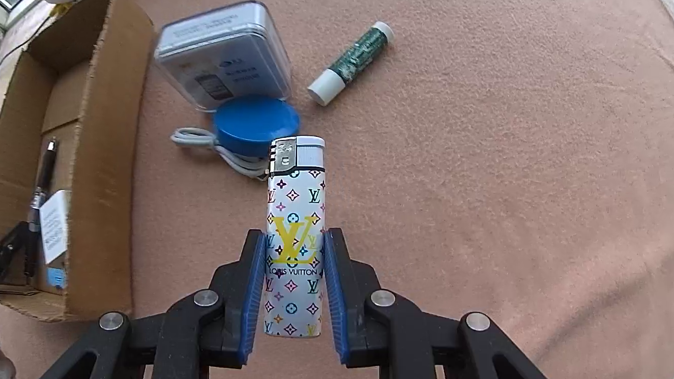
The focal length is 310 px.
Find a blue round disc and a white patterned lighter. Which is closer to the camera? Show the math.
Blue round disc: pixel (247, 124), depth ≈ 17.3 cm
White patterned lighter: pixel (296, 193), depth ≈ 12.1 cm
Compare the depths: 12.1 < 17.3
Closer: white patterned lighter
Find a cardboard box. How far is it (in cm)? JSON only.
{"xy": [76, 85], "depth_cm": 26.7}
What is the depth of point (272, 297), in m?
0.110
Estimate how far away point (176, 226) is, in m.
0.195
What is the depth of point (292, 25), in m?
0.227
